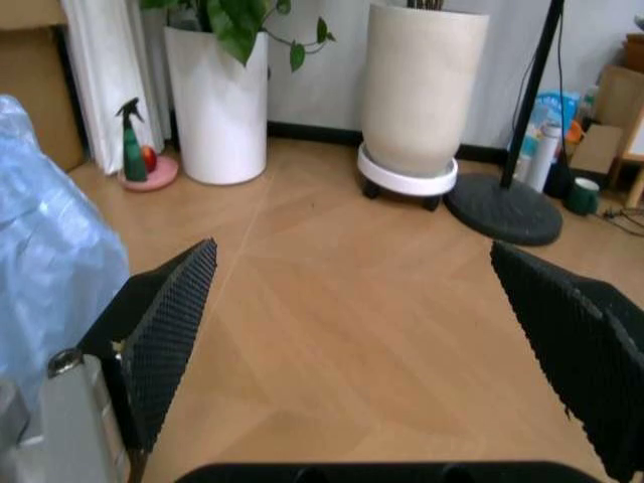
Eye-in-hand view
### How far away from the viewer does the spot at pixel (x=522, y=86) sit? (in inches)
57.7 inches

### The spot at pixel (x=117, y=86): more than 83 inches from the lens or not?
No

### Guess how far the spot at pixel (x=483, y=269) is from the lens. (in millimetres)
995 millimetres

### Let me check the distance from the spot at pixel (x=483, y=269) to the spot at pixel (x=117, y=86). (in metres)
1.356 metres

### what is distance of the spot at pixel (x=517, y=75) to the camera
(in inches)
57.2 inches

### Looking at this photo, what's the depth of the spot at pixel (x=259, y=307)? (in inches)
32.4 inches

